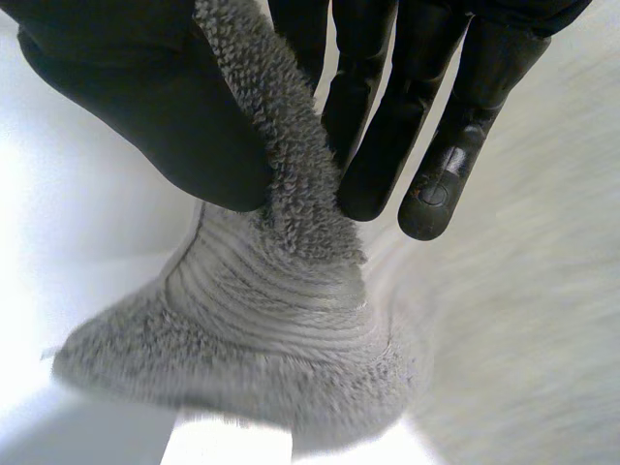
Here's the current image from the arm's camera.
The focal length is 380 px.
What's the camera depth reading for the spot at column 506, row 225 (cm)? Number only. 54.9
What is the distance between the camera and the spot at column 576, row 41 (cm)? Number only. 50.2
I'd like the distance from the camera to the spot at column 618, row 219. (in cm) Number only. 50.1
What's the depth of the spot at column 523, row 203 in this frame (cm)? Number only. 54.0
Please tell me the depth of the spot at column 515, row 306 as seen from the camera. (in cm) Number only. 54.4
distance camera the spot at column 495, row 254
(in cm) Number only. 55.6
